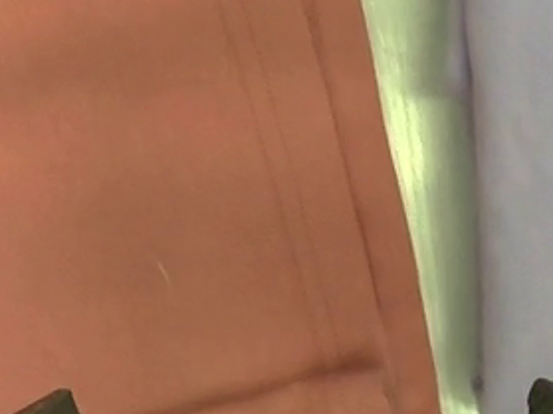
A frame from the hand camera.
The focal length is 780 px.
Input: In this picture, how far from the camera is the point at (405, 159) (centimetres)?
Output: ~22.2cm
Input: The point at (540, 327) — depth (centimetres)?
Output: ~19.7cm
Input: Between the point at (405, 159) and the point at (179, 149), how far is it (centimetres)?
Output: ~6.3cm
